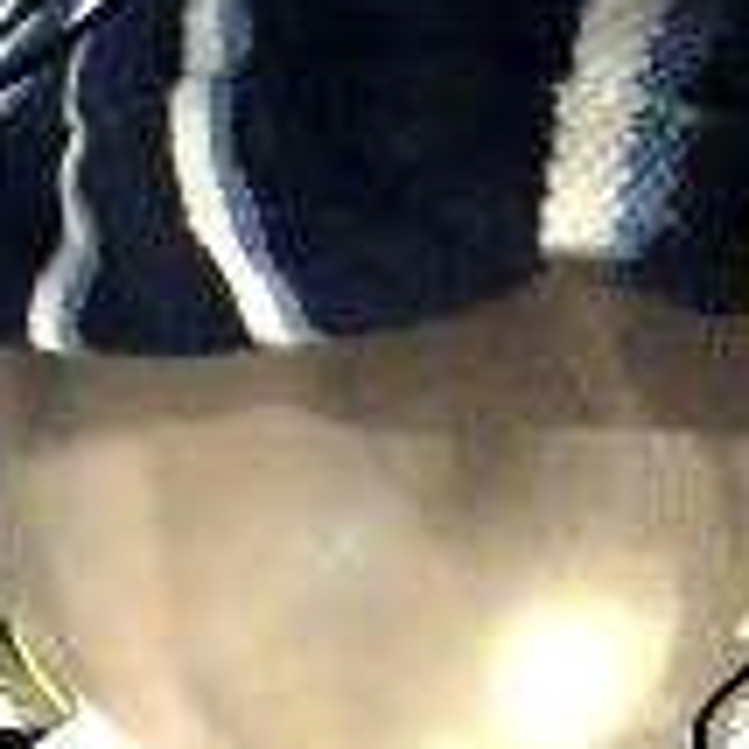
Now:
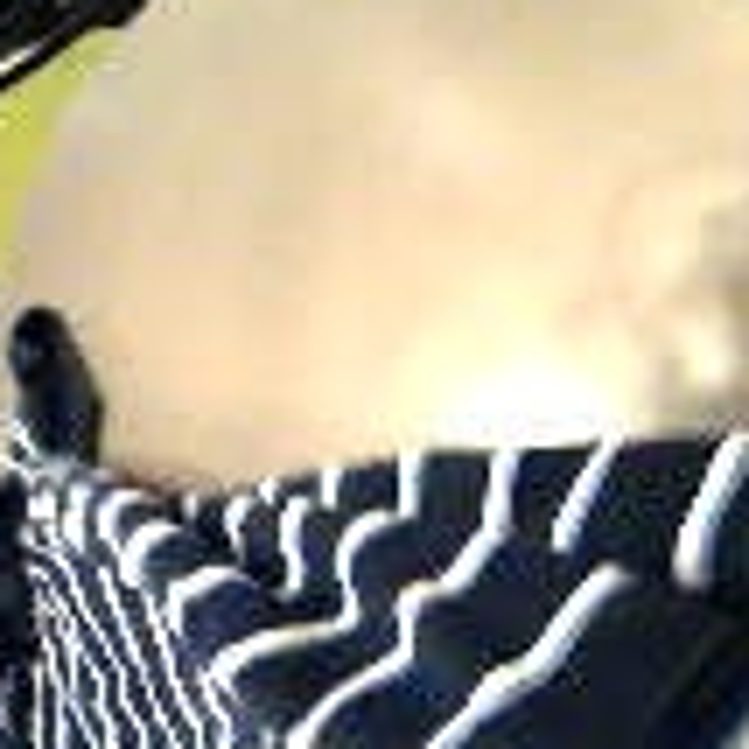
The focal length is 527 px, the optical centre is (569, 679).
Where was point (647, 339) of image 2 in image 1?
out of view
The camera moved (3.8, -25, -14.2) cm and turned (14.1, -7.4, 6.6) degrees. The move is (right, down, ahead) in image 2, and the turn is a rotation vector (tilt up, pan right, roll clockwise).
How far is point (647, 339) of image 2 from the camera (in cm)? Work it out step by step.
Same point in image 1: out of view, so can't triangulate
Estimated depth ≈ 10.4 cm
